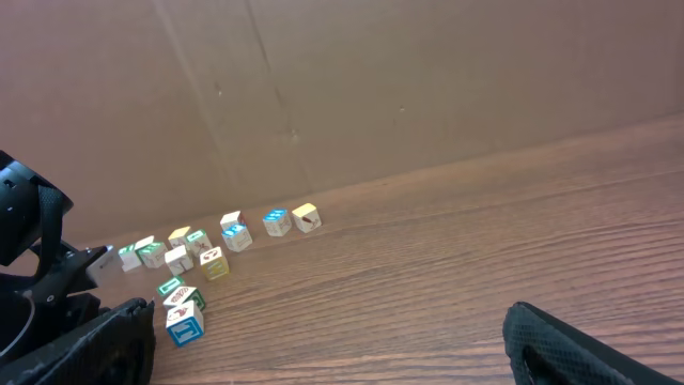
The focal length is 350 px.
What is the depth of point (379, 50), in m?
0.540
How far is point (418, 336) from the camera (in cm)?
30.5
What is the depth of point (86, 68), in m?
0.608
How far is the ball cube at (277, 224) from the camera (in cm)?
55.0
